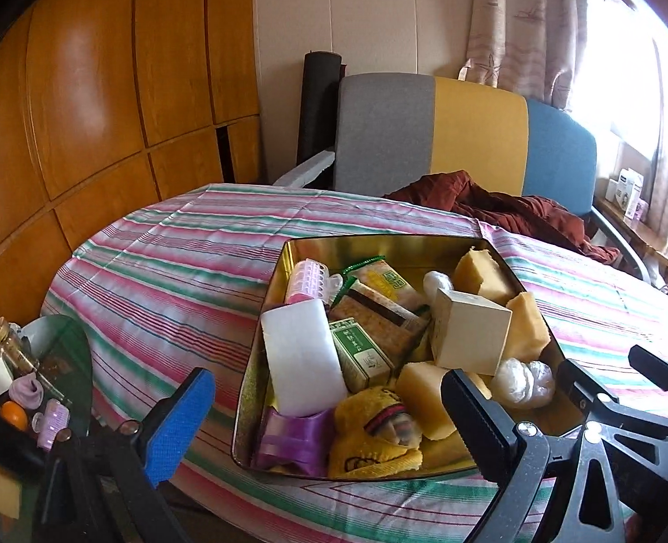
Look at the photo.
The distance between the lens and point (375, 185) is 103.4 centimetres.
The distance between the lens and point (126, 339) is 26.7 centimetres.
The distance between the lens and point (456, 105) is 80.6 centimetres.
